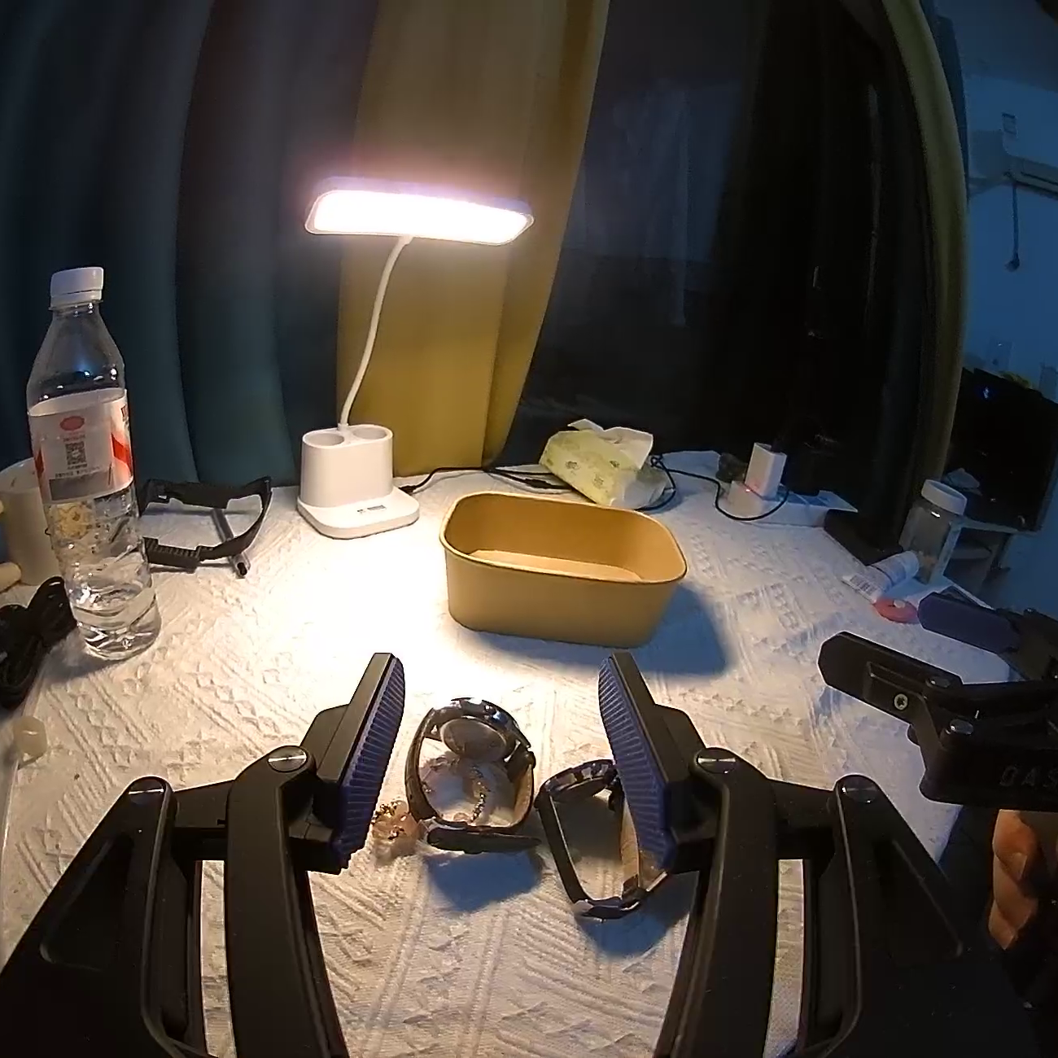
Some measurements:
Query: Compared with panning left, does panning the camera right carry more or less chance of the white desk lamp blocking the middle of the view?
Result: Less
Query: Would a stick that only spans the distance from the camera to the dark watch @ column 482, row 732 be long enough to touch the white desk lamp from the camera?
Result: No
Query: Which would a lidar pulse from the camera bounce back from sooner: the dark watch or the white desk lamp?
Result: The dark watch
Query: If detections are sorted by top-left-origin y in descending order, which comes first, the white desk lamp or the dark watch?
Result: The dark watch
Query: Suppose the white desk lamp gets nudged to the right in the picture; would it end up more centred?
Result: Yes
